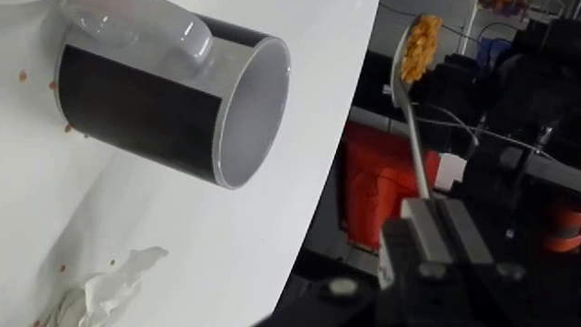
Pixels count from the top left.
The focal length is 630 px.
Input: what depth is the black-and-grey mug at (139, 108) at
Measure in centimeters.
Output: 32.1 cm.
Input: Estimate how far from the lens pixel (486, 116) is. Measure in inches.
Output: 75.9 in.
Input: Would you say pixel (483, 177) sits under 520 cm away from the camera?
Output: Yes.
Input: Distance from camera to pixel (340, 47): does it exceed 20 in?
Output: Yes.
